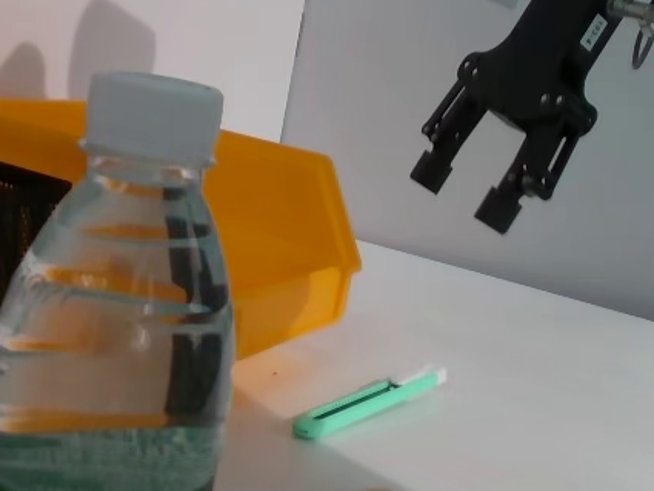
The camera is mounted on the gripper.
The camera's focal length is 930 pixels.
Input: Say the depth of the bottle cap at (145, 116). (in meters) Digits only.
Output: 0.218
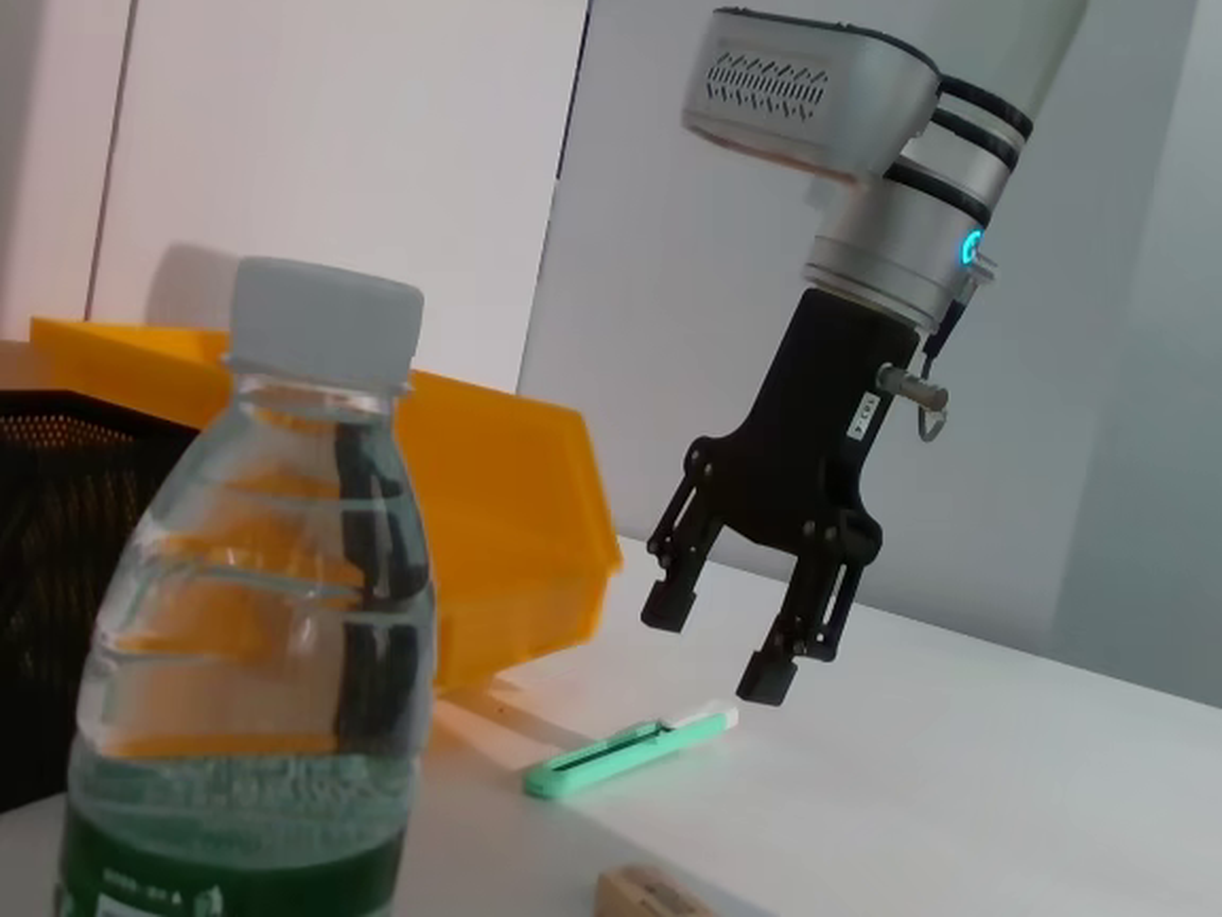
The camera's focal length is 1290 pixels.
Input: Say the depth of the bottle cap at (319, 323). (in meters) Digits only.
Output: 0.215
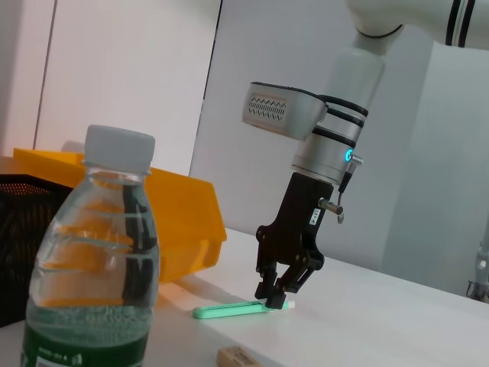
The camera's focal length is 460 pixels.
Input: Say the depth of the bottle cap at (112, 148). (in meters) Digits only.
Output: 0.213
